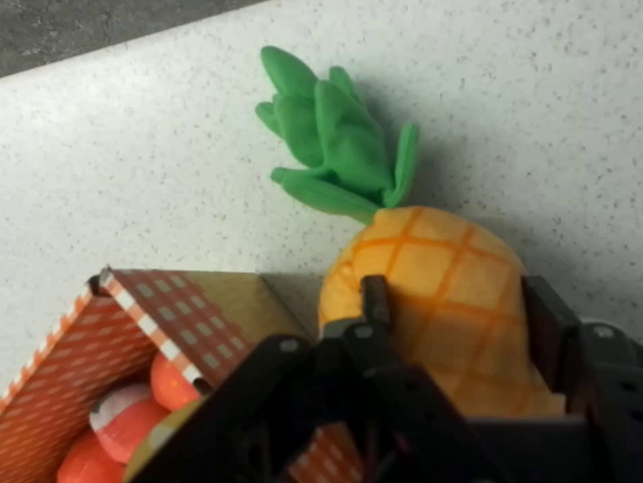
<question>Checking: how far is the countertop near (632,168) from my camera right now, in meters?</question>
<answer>0.178 meters or so.</answer>
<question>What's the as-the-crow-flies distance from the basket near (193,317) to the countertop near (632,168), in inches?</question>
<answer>approx 6.7 inches</answer>
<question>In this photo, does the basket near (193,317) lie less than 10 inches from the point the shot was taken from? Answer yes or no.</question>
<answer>Yes</answer>
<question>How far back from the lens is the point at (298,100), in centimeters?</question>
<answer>Somewhere near 19.9 centimeters.</answer>
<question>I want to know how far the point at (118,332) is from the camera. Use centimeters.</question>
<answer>I'd estimate 19.3 centimeters.</answer>
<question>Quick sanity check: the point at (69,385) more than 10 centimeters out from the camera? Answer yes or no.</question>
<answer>Yes</answer>
